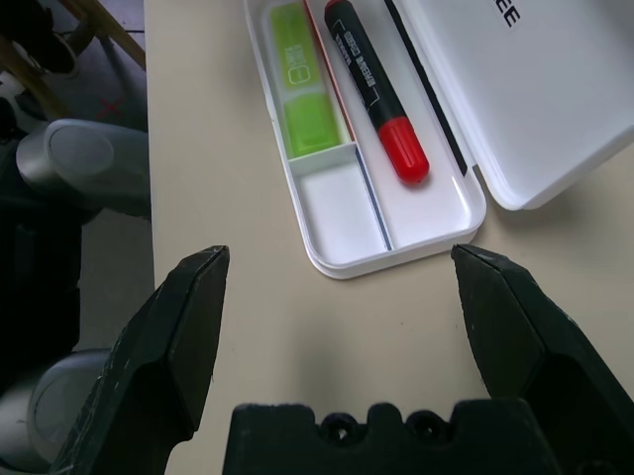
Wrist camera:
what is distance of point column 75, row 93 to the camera I'd say 1.250 m.
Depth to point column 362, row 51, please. It's roughly 0.212 m from the lens.
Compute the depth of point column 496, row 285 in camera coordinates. Around 0.094 m.
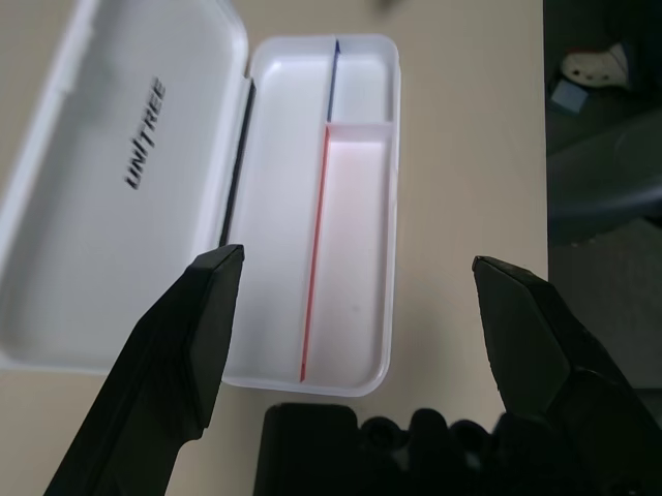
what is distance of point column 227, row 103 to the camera I'd say 0.226 m.
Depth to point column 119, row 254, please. It's roughly 0.160 m from the lens.
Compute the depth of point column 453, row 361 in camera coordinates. Around 0.182 m.
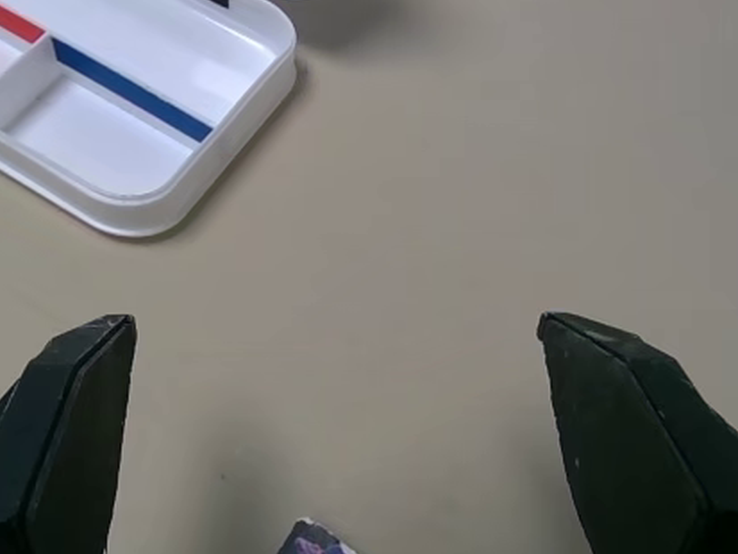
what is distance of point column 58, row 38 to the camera I'd say 0.198 m.
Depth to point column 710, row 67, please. It's roughly 0.246 m from the lens.
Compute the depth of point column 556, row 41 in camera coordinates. Around 0.241 m.
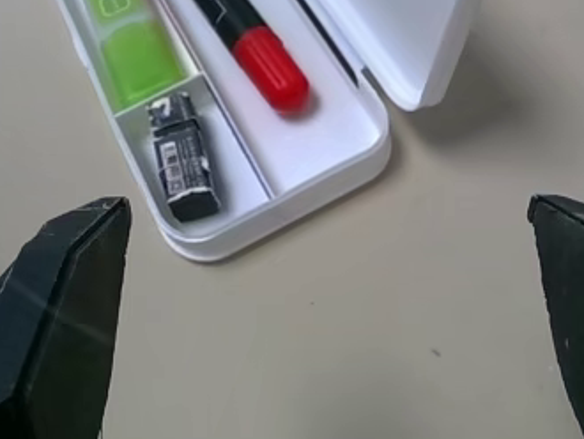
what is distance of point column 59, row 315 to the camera I'd say 0.087 m.
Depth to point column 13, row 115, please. It's roughly 0.272 m from the lens.
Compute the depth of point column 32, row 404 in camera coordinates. Around 0.078 m.
